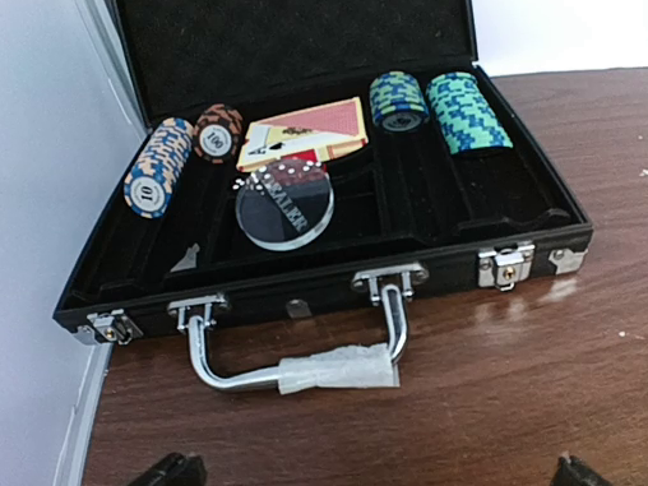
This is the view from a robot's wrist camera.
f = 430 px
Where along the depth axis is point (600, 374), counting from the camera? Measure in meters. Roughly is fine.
approx. 0.15m

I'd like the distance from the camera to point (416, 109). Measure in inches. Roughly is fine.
approx. 11in

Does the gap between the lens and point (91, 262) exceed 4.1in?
yes

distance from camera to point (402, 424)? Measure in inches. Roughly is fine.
approx. 7in

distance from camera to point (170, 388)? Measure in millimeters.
approx. 207mm

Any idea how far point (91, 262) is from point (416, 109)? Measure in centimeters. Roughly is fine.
approx. 24cm

